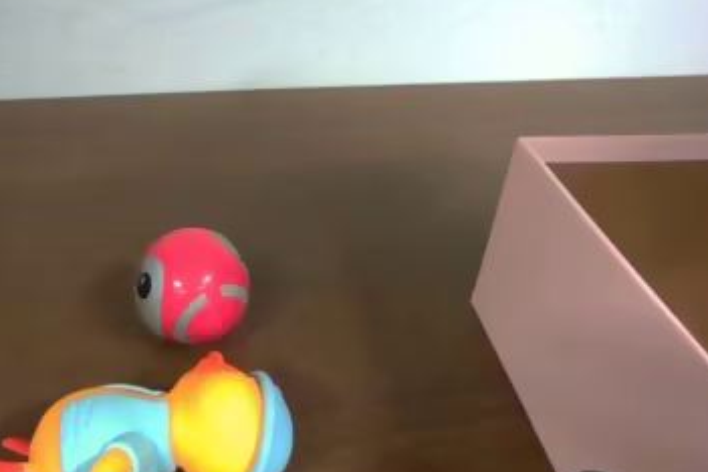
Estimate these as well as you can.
(1) When a scanner sweeps this picture from top to bottom, does it reach the red ball earlier than the orange-and-blue duck toy?
A. no B. yes
Solution: B.
(2) The red ball should sit in the middle of the final image. Trimming is not allowed, only adding canvas: which side, right or left?
A. right B. left
Solution: B.
(3) Scanning the photo from top to bottom, do you reach the orange-and-blue duck toy before the red ball?
A. no B. yes
Solution: A.
(4) Counting pixel columns from the left edge, does the red ball come before the middle column?
A. no B. yes
Solution: B.
